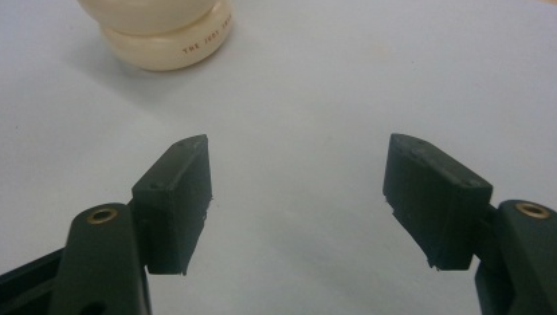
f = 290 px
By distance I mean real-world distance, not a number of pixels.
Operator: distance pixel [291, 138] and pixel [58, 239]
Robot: about 0.150 m
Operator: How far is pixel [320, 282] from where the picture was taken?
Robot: about 0.151 m
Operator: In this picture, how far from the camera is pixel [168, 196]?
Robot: about 0.069 m
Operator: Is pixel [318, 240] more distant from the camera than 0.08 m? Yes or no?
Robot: yes
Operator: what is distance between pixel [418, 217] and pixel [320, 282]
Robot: about 0.083 m
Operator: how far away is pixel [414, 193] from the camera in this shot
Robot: about 0.086 m
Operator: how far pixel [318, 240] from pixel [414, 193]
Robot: about 0.085 m
